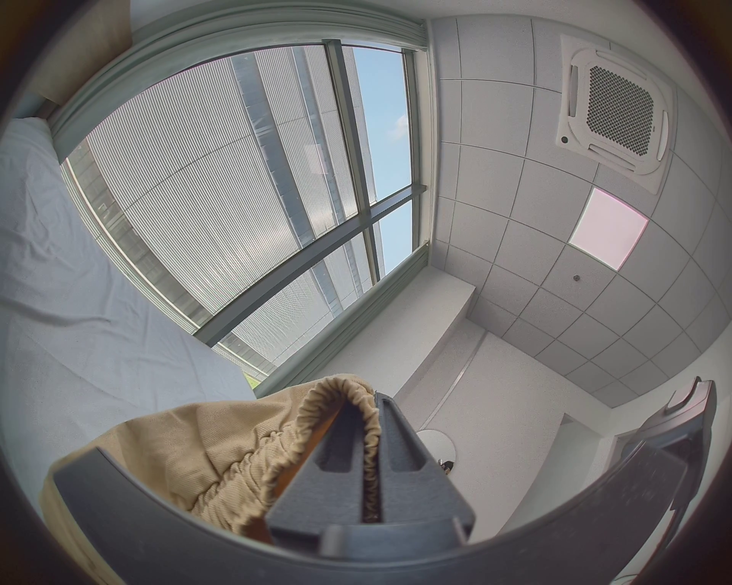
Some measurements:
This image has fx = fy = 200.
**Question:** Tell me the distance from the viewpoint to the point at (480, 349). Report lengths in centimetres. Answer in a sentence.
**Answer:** Measured from the camera, the point at (480, 349) is 272.9 cm away.

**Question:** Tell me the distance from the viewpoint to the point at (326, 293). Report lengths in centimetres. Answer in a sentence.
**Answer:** Measured from the camera, the point at (326, 293) is 183.0 cm away.

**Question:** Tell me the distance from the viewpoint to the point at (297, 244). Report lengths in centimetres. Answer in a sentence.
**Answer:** Measured from the camera, the point at (297, 244) is 145.9 cm away.

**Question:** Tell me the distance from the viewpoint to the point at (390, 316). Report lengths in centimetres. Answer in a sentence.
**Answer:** Measured from the camera, the point at (390, 316) is 245.4 cm away.

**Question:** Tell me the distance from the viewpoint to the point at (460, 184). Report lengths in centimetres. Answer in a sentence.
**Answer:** Measured from the camera, the point at (460, 184) is 182.2 cm away.

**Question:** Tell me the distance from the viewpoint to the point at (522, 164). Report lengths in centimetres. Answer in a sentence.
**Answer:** Measured from the camera, the point at (522, 164) is 122.8 cm away.

